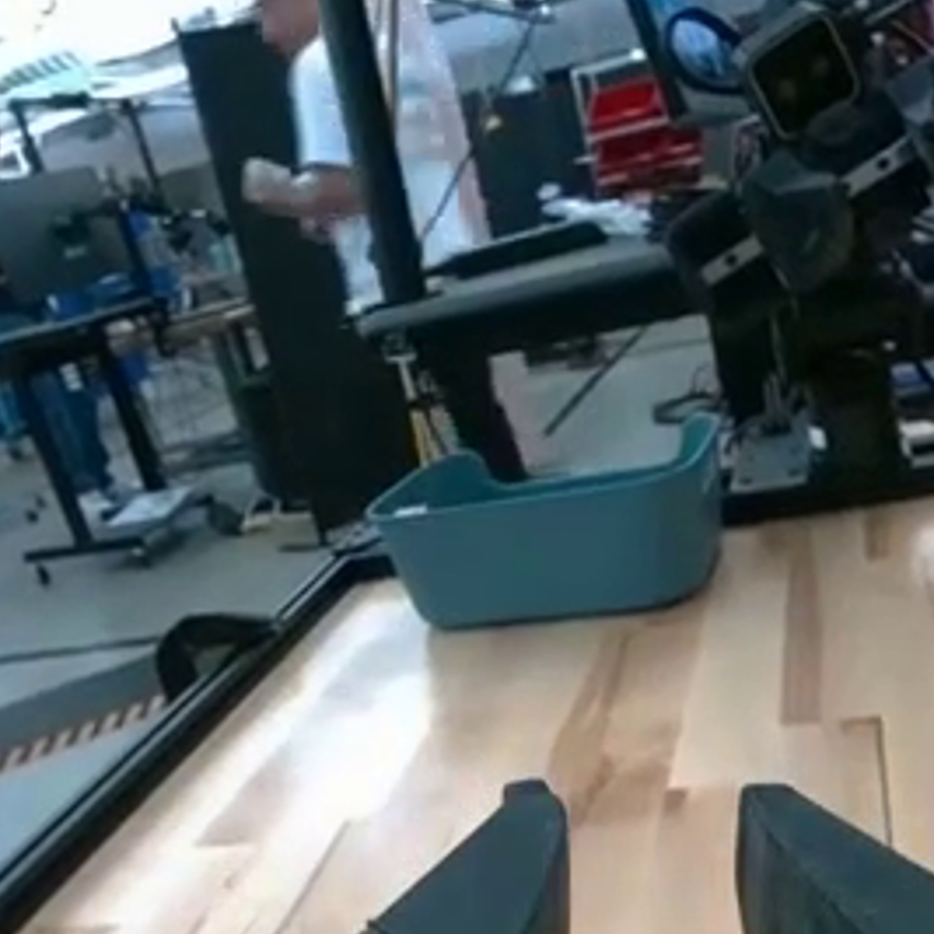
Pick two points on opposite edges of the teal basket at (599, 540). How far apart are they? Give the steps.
Real size ≈ 19.2 cm
Opposite edges: (389, 555), (717, 506)
Apparent size = √((717 - 389)² + (555 - 506)²) = 332 px
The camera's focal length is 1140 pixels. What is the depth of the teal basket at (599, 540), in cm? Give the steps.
Depth = focal length × real size / apparent size = 1140 × 19.2 / 332 = 65.9 cm
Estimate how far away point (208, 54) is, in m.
3.311
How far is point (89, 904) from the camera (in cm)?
48.8
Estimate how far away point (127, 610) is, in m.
4.005
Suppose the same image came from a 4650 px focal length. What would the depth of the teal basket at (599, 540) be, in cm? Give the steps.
Depth = focal length × real size / apparent size = 4650 × 19.2 / 332 = 268.9 cm
